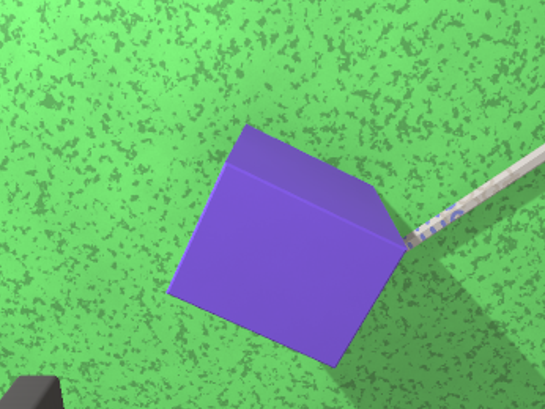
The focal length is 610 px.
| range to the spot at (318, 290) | 0.203m. |
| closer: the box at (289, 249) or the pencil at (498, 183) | The box. |
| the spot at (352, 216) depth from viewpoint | 0.206m. |
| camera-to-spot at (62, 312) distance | 0.310m. |
